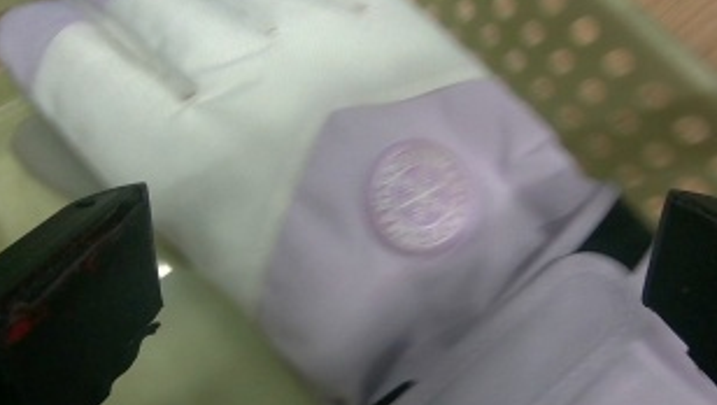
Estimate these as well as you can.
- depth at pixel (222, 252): 13cm
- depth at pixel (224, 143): 13cm
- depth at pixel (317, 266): 13cm
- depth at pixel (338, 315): 13cm
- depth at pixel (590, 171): 19cm
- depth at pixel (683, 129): 15cm
